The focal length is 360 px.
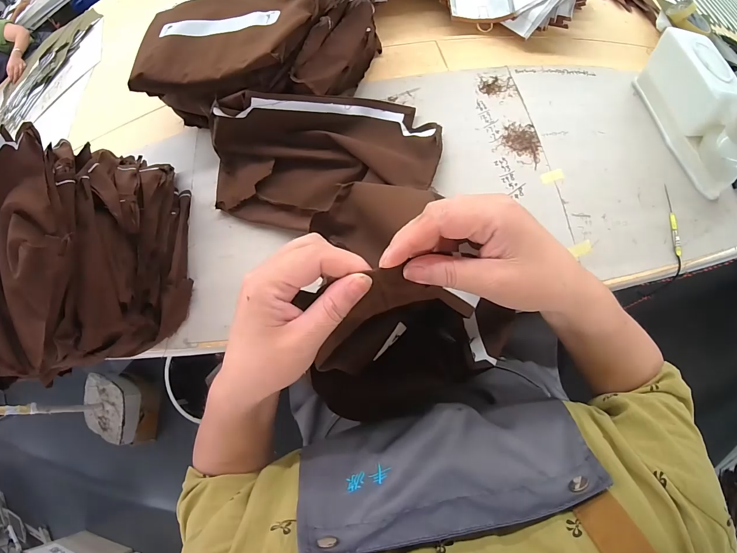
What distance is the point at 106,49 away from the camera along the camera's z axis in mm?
647

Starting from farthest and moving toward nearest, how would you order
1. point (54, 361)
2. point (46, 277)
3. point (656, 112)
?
1. point (656, 112)
2. point (54, 361)
3. point (46, 277)

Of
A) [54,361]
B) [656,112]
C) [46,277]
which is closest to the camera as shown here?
[46,277]

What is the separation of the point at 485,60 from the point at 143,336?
662 mm

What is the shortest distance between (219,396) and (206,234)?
0.984 ft

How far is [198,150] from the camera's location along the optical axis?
51.7cm

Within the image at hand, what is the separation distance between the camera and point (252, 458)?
0.309 m

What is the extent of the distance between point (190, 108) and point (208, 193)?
0.133 meters

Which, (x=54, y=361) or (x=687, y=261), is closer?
(x=54, y=361)

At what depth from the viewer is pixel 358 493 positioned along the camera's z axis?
0.236m

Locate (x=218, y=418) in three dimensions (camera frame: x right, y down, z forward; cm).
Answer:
(-11.9, 11.6, 25.7)

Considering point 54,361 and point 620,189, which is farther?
point 620,189

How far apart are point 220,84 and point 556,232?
48.5 centimetres

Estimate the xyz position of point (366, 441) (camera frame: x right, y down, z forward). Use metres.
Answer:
(-0.001, 0.142, 0.287)

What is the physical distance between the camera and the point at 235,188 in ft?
1.533

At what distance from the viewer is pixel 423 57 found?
50.9 centimetres

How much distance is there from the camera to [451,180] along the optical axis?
1.481 feet

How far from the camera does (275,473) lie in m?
0.297

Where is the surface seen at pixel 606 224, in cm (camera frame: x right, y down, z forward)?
(32.6, -6.7, 41.3)

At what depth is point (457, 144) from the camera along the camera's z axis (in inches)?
18.21

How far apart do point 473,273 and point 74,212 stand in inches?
14.65

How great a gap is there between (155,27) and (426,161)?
490 millimetres
